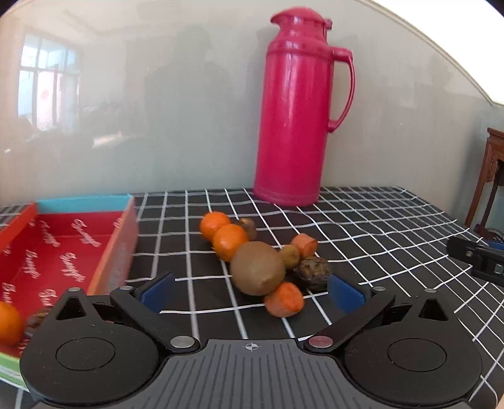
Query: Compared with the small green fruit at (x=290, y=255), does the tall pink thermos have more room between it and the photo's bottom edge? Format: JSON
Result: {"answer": "yes"}
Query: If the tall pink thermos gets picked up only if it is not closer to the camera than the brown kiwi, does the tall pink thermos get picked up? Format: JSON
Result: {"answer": "yes"}
